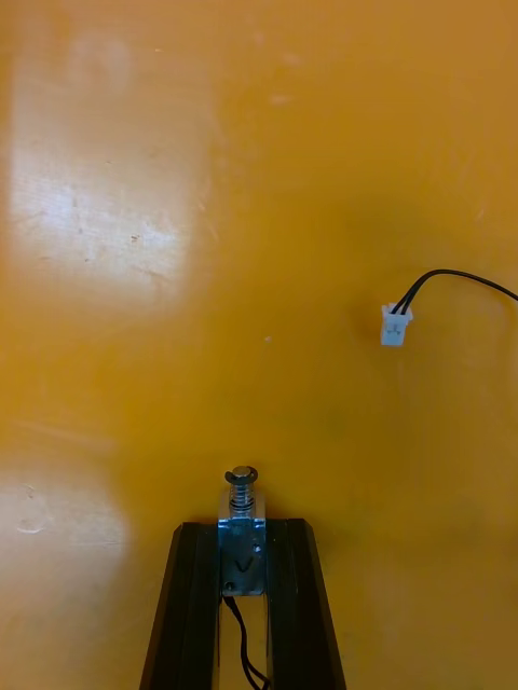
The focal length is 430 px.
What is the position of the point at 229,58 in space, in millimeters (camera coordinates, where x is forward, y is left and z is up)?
(87, 4, 57)

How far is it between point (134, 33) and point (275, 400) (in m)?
0.084

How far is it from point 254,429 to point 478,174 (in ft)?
0.245

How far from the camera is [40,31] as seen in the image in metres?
0.087

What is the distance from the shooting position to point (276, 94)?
0.088m

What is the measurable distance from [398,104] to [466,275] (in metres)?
0.039

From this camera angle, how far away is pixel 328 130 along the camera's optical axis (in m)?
0.089

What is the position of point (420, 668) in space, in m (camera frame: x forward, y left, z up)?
(0.109, -0.045, -0.087)

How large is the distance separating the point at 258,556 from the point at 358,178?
0.085 m

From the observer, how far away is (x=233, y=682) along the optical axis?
4.33 inches

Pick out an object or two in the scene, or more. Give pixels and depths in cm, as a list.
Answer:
- white plug (396, 323): 8.9 cm

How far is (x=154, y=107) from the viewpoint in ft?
0.290

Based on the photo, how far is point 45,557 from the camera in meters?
0.105

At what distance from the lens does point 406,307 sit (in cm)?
8.8

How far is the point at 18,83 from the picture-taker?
8.8cm

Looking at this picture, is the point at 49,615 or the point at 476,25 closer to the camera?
the point at 476,25
